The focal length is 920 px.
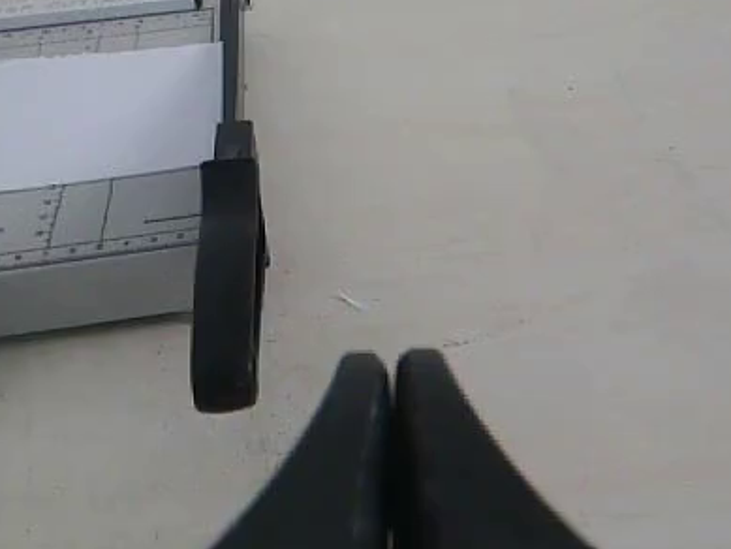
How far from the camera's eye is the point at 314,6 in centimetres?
59.4

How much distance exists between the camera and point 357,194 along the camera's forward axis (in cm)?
43.7

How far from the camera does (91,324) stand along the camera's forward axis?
15.15 inches

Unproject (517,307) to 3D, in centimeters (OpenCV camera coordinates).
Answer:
(6.1, 1.3, 37.2)

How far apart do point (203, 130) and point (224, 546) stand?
0.355m

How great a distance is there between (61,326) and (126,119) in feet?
0.347

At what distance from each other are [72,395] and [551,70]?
0.305 meters

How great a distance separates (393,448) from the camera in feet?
0.321

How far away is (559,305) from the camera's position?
370 mm

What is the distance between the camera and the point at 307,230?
419mm

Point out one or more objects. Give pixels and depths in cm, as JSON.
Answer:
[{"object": "paper", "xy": [6, 125], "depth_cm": 43.3}, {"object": "cutter blade", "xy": [226, 267], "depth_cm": 30.5}]

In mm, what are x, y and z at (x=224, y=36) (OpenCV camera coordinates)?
(-74, -124, 475)

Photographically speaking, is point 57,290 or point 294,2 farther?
point 294,2

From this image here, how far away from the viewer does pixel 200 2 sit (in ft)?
1.699

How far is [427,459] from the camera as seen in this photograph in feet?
0.300

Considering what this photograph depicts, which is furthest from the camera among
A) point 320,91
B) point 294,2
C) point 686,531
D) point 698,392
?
point 294,2

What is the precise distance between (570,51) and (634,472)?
28.8 cm

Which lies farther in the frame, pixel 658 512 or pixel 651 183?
pixel 651 183
